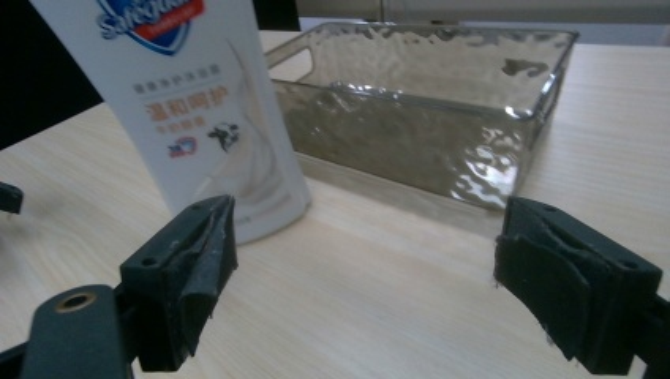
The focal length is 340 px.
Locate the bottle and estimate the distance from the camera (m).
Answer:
(196, 101), 0.185 m

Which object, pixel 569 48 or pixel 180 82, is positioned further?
pixel 569 48

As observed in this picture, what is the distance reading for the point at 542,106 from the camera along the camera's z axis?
0.205 metres

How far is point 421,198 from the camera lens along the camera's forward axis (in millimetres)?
263

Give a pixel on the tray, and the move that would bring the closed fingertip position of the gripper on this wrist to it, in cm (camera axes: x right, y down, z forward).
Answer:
(441, 125), offset (6.0, -4.8, 10.8)

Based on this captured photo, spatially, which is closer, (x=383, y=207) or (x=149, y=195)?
(x=383, y=207)

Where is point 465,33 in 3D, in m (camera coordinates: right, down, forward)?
(0.123, -0.146, 0.322)

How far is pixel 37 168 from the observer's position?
1.319ft

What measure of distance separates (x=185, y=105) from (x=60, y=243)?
209mm

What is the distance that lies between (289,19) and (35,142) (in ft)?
3.935

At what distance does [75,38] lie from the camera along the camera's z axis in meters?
0.157

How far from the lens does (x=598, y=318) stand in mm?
66

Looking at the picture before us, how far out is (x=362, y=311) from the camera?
0.200m

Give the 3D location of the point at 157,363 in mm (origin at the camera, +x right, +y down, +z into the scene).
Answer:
(-36, 35, 69)

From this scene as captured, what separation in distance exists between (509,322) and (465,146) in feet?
0.352

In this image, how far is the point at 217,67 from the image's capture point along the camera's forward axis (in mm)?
179

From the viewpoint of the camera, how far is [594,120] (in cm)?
30.2

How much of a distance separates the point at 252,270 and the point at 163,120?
0.112 meters
